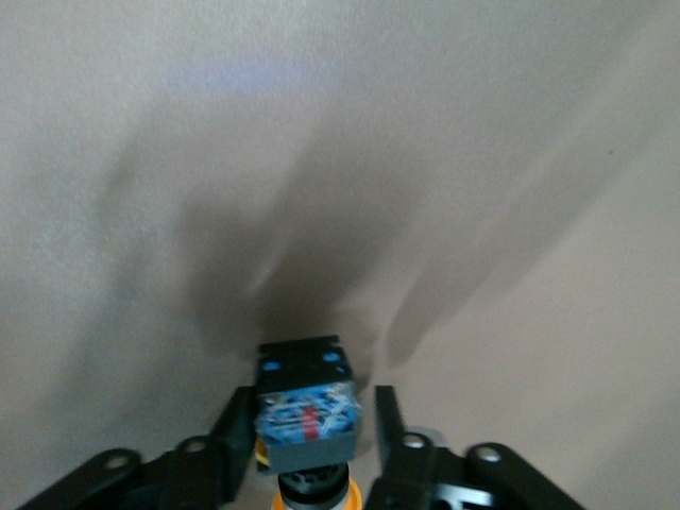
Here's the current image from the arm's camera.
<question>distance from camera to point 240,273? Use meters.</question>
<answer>0.150 meters</answer>
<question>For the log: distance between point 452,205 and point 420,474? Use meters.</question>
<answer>0.094 meters</answer>
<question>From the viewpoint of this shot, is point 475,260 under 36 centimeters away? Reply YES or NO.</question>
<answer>YES</answer>
